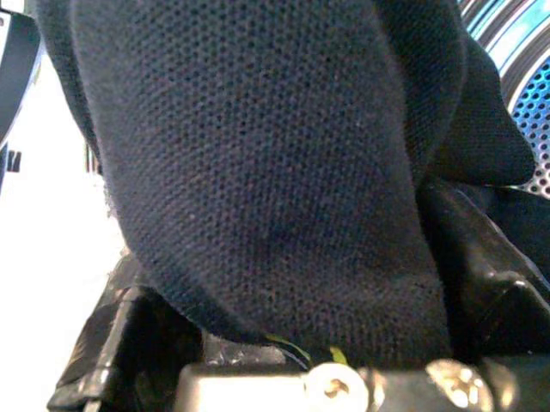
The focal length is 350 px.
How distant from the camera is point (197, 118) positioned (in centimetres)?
5.2

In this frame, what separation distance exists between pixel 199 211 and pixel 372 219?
0.03 m

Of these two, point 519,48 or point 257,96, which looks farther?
point 519,48

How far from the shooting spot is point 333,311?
0.177ft

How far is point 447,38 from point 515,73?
51.9cm

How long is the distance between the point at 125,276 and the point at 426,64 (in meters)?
0.07

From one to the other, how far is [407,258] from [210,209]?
0.03 meters

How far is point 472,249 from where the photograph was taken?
61 mm

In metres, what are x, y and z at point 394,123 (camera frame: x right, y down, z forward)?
(0.019, -0.013, 0.057)

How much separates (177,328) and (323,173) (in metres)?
0.04

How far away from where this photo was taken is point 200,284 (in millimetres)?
55

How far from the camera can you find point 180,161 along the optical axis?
0.05 metres

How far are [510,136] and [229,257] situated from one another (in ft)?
0.33

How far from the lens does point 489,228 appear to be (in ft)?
0.21

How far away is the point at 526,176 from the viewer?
117 mm

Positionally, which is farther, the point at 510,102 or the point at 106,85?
the point at 510,102

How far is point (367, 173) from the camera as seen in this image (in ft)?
0.18

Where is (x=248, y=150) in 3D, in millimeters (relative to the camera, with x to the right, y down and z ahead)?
(-4, -8, 51)

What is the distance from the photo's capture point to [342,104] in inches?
2.07

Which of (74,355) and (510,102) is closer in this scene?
(74,355)

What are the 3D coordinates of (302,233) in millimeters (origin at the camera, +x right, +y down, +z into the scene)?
(4, 5, 54)
